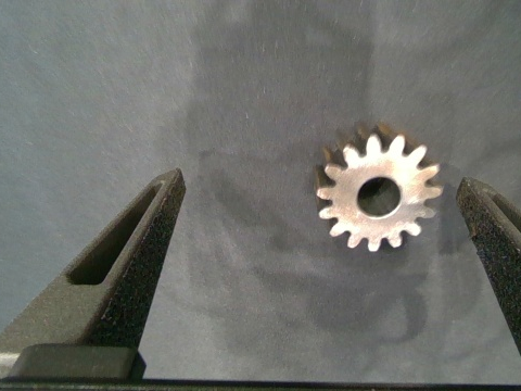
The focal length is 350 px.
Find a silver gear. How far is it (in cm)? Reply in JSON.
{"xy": [390, 164], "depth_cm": 11.6}
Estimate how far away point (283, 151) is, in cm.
13.9
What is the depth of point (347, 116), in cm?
13.4
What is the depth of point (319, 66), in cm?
12.7
